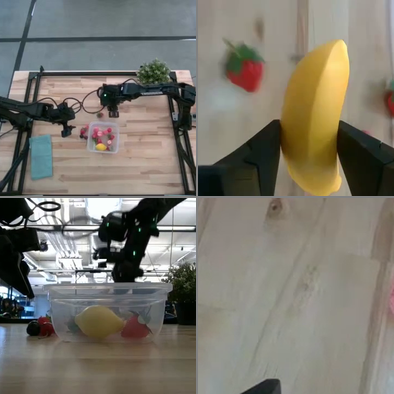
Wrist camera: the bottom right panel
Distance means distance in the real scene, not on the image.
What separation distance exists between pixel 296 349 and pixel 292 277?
0.041 m

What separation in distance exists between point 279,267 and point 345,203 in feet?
0.180

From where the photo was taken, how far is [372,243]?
20.3 cm

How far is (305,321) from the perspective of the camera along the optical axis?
7.60 inches

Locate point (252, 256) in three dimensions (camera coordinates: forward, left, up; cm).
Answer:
(21.0, 2.4, 2.2)

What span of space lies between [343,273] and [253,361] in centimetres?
6.9

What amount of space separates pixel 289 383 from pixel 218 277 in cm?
7.3

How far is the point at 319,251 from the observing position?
20.6 cm

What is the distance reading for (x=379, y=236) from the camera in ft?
0.670

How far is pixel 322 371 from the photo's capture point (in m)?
0.183

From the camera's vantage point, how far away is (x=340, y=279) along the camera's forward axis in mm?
199

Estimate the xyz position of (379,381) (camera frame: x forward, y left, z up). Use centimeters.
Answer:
(17.6, -4.3, -4.4)

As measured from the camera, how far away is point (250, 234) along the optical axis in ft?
0.707

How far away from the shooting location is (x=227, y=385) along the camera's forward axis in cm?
18.7

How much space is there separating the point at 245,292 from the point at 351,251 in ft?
0.210

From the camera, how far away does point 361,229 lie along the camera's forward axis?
207mm

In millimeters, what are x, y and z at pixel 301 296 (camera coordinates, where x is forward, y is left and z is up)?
(198, -4, 0)

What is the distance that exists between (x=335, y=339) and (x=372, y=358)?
2.2 cm
